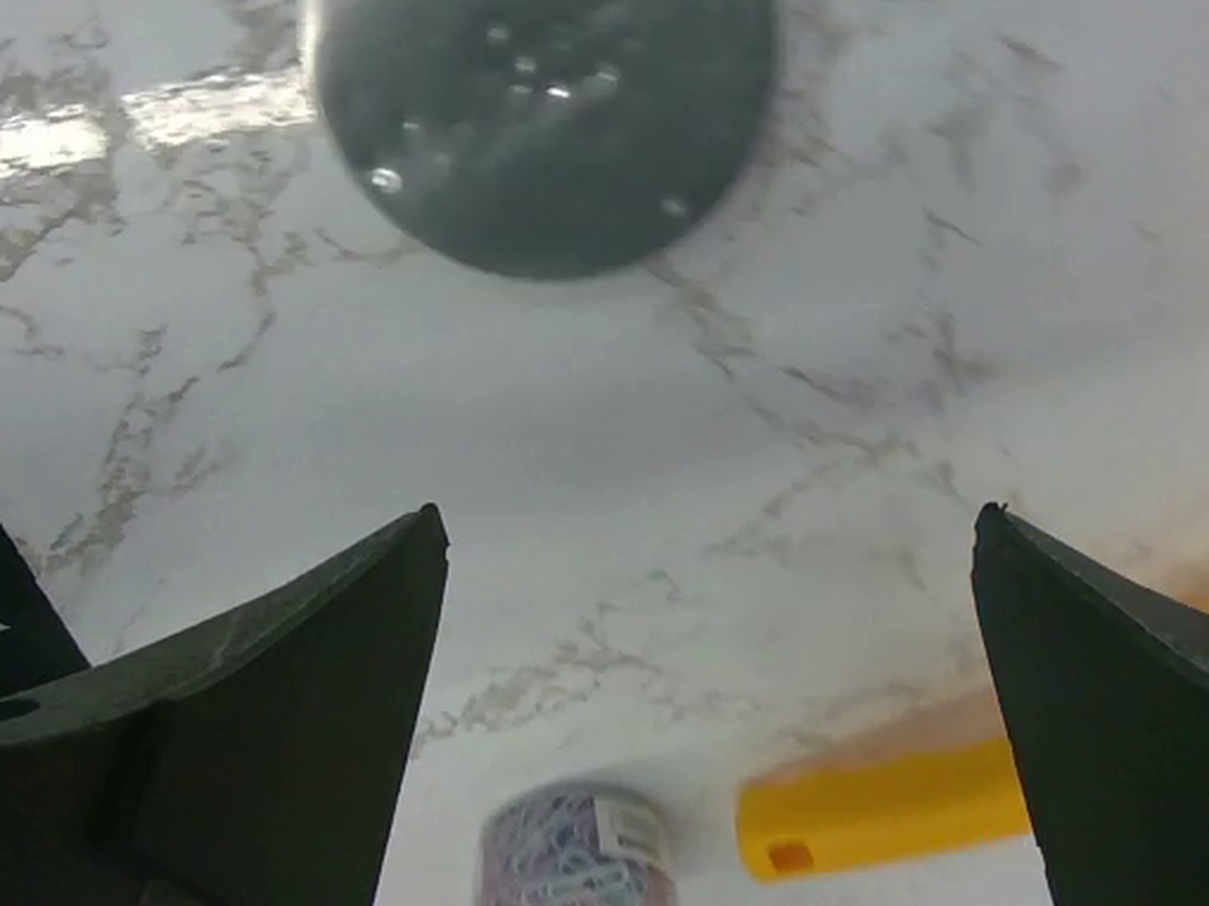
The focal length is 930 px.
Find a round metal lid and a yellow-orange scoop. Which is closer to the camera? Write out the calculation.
Round metal lid: at (541, 24), depth ≈ 16.2 cm
Yellow-orange scoop: at (909, 807), depth ≈ 26.5 cm
Compare the depths: 16.2 < 26.5
Closer to the camera: round metal lid
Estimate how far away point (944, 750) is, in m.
0.287
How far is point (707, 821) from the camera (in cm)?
28.7
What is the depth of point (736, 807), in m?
0.285
